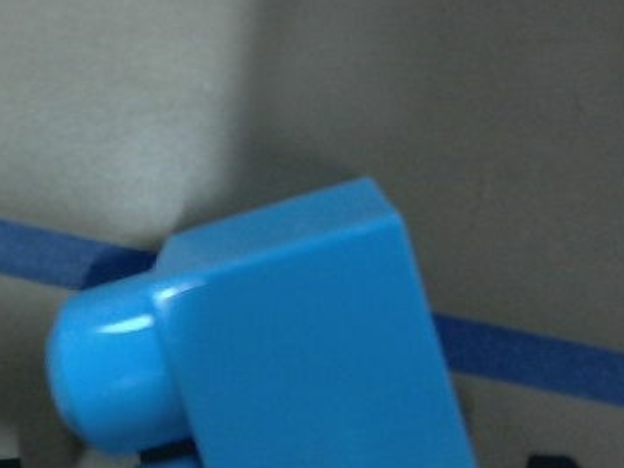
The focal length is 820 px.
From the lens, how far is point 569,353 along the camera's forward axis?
0.16 m

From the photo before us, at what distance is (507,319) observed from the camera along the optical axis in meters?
0.15

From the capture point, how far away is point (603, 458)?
0.16 m

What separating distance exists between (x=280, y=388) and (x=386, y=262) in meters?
0.02

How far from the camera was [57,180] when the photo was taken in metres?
0.14

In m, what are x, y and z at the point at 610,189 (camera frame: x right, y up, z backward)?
(0.051, 0.008, -0.149)

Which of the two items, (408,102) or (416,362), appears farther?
(408,102)

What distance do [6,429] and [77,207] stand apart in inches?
1.76

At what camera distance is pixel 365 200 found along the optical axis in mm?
121

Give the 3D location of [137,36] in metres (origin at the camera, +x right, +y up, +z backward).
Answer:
(-0.029, 0.033, -0.136)

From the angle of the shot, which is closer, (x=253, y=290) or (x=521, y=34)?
(x=253, y=290)

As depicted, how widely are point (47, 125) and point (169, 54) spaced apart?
0.03 meters

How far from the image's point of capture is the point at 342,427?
11.2cm

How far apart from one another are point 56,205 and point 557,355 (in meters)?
0.09

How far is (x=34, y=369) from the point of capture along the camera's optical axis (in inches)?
5.83

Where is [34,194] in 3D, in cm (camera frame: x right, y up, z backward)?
(-4.9, 0.7, -14.1)

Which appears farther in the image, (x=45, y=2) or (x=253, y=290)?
(x=45, y=2)

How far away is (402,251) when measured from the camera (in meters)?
0.11

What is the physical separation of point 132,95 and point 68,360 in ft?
0.16

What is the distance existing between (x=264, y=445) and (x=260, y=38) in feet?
0.22

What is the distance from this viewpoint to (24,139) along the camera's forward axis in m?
0.14
